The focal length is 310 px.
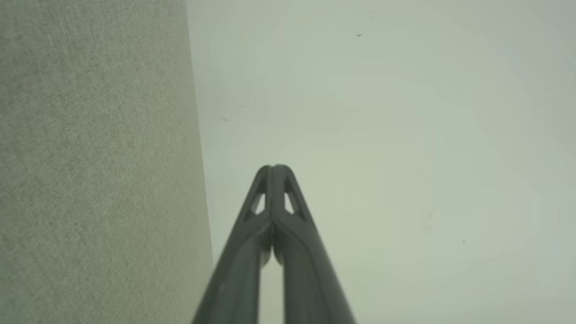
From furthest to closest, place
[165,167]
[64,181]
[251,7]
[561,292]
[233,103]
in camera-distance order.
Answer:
[561,292], [233,103], [251,7], [165,167], [64,181]

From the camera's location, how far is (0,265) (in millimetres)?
112

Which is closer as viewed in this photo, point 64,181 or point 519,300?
point 64,181

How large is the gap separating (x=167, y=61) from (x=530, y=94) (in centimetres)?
60.3

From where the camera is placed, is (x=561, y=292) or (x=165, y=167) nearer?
(x=165, y=167)

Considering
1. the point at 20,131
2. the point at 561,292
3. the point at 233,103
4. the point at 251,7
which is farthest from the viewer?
the point at 561,292

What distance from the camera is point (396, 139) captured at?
2.029 ft

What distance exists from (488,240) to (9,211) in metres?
0.897

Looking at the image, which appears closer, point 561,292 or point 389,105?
point 389,105

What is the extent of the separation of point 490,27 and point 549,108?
0.202 m

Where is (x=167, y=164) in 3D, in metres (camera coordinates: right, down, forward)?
(-0.112, 0.002, 0.276)

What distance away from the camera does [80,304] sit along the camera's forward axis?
0.536 feet

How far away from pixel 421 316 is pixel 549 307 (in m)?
0.336

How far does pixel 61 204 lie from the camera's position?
0.139 metres

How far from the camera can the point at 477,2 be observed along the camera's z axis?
1.514 feet

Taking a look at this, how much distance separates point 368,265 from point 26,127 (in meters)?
0.835

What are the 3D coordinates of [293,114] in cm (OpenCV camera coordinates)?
(0.9, -9.2, 58.8)

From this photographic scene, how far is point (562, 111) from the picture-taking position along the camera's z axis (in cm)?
55.7

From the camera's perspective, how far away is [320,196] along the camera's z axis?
70.5cm

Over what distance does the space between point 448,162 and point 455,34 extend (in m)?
0.265

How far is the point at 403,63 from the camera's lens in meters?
0.531

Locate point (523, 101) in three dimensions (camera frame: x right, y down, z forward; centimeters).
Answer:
(41.6, -10.7, 55.1)

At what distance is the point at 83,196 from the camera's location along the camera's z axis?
0.509 ft
